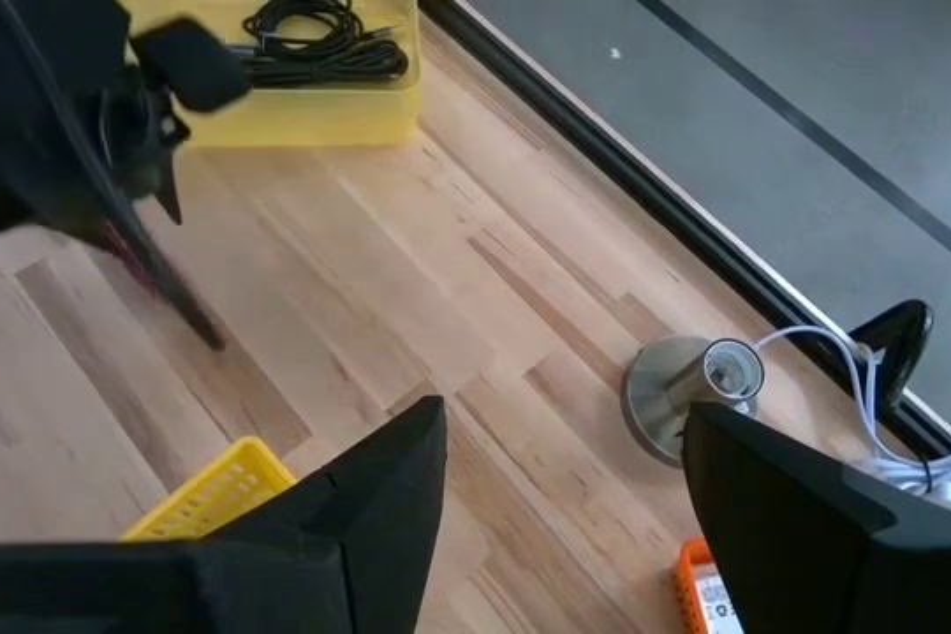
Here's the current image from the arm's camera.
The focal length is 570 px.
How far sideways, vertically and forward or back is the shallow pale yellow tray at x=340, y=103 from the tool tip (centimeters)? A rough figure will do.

Left: 15 cm / up: 6 cm / forward: 39 cm.

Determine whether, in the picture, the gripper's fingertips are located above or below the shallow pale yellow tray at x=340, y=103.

Below.

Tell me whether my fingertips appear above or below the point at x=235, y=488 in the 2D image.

Above.

